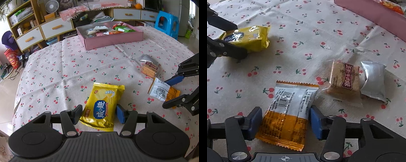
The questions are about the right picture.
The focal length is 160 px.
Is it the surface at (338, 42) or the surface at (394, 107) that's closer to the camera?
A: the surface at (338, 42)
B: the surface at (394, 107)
B
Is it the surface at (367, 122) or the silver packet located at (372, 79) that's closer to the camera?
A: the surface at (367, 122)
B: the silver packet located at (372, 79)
A
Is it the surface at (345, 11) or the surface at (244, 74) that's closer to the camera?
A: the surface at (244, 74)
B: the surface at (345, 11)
A
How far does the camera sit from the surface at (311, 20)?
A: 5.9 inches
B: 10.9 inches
B
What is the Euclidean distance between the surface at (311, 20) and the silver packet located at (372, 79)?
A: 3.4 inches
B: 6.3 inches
B
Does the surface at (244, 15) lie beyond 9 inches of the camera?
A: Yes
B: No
A
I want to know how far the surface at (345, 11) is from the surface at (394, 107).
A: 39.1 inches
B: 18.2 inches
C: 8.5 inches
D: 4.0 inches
C
